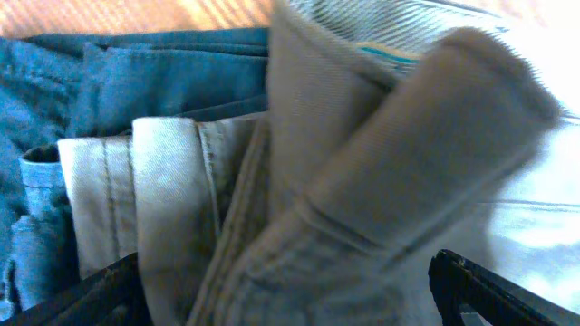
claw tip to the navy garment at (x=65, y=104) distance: 4.5 inches
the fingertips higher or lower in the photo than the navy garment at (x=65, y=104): lower
